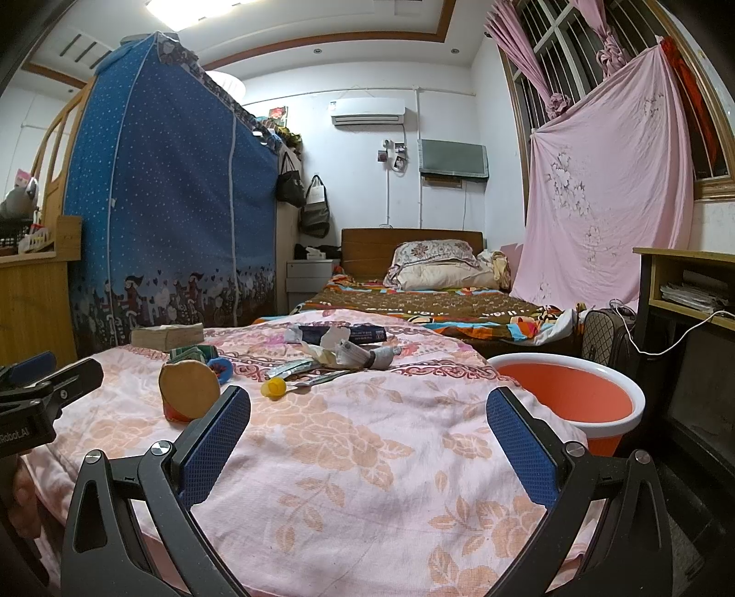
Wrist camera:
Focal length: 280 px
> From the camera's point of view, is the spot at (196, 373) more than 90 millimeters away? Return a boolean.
True
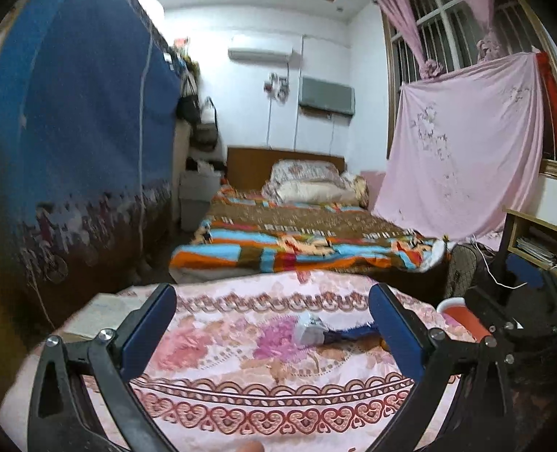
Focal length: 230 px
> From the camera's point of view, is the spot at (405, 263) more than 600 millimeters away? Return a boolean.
True
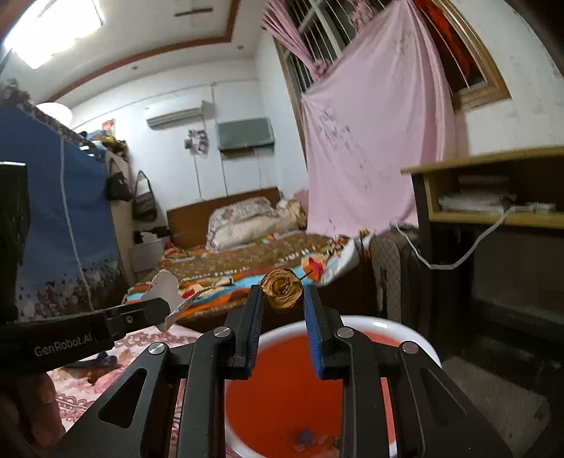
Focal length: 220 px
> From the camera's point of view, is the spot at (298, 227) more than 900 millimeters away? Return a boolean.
True
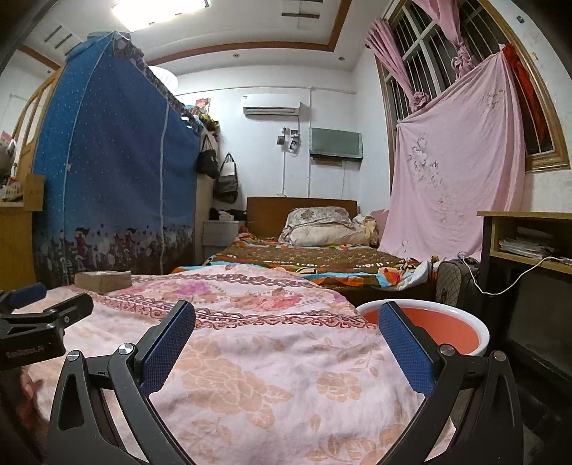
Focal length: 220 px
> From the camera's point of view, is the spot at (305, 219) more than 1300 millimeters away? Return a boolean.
True
